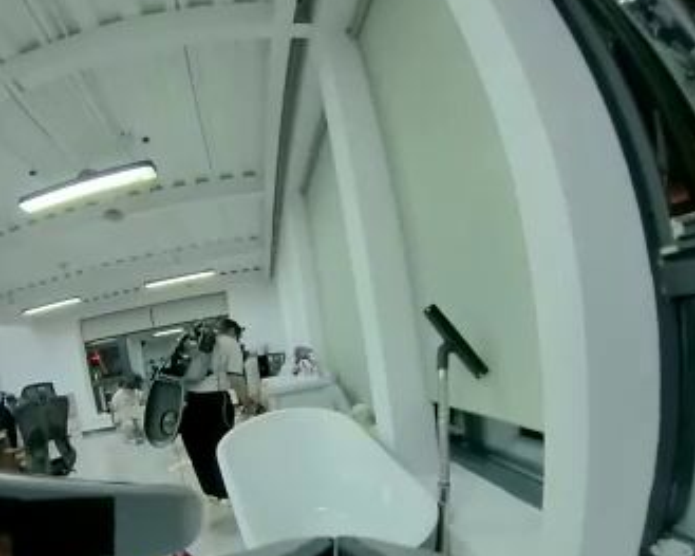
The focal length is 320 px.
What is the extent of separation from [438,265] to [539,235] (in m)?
0.657

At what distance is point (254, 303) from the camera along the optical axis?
6.063 metres

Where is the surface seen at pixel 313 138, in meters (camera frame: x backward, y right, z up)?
(-2.590, -0.260, 1.126)

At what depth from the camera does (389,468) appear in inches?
42.34

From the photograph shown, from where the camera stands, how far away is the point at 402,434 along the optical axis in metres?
1.175

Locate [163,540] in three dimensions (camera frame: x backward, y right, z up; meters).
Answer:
(-0.074, -0.064, -0.085)

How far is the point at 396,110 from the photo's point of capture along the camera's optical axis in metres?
1.341

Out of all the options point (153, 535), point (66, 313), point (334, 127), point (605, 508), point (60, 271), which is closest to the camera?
point (153, 535)

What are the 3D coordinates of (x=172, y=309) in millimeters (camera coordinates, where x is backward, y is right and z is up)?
(-5809, -3440, -487)

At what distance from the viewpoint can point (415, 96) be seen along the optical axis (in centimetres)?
119.2

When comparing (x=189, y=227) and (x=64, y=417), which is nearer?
(x=64, y=417)

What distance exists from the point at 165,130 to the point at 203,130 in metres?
0.309

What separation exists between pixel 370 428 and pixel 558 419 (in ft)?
4.744

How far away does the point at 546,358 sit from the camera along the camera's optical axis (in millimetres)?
455

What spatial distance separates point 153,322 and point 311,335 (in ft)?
14.187

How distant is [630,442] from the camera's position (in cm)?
37.9

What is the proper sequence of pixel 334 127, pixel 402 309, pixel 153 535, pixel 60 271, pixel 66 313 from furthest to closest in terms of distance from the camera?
pixel 66 313 > pixel 60 271 > pixel 334 127 > pixel 402 309 > pixel 153 535

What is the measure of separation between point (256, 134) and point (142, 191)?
141.7cm

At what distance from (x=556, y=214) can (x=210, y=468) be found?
202.3 cm

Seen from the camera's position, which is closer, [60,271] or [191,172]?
[191,172]

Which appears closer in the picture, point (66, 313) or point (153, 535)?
point (153, 535)

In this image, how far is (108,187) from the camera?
2326 mm

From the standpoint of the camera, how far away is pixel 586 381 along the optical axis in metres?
0.380
